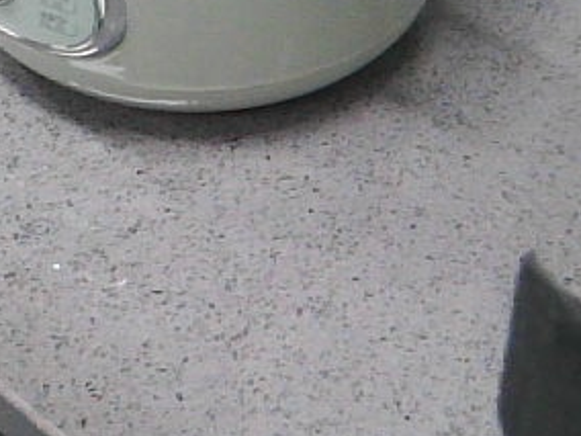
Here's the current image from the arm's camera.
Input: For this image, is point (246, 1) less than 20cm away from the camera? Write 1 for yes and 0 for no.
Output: 0
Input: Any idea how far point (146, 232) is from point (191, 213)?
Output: Roughly 2.1cm in a straight line.
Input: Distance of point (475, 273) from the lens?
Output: Estimated at 41.5cm.
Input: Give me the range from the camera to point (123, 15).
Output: Around 38.5cm.
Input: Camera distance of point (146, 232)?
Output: Approximately 41.6cm.
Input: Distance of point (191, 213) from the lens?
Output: That's 42.4cm.
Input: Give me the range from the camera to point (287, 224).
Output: I'd estimate 42.4cm.
